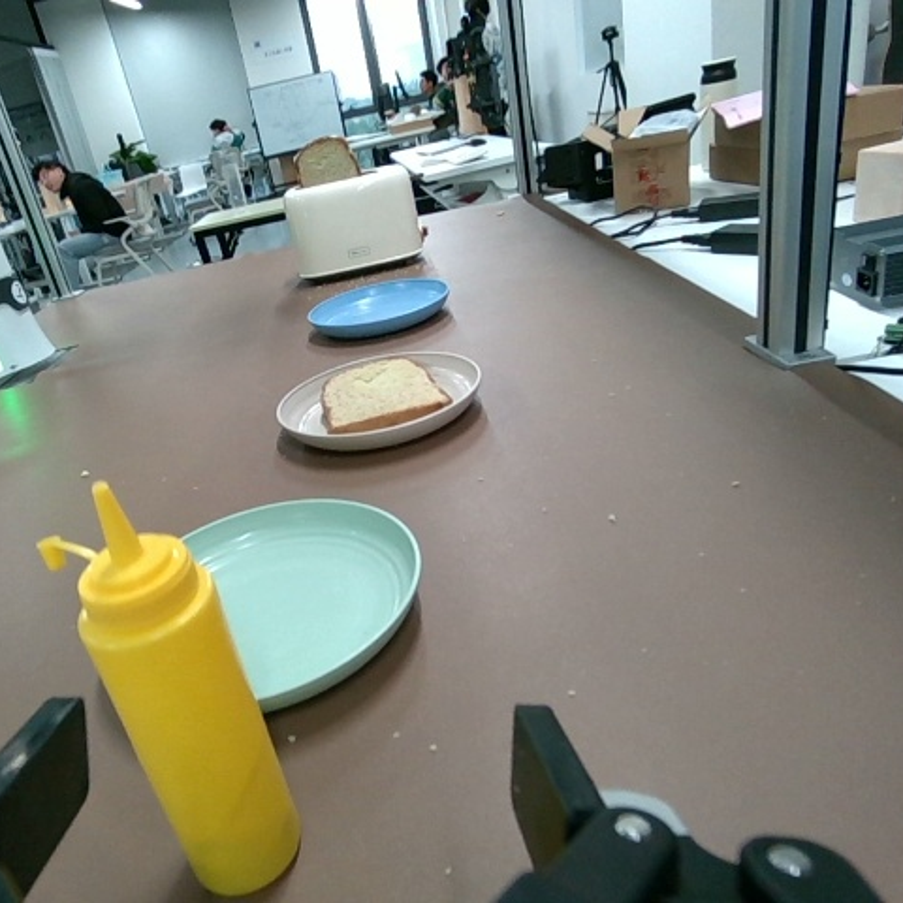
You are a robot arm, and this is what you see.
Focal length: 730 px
Counting only the direction the gripper points, the yellow bottle located at (187, 725) is ahead of the jaw tips by 3 inches.
Relative to my fingers, the yellow bottle located at (187, 725) is on my left.
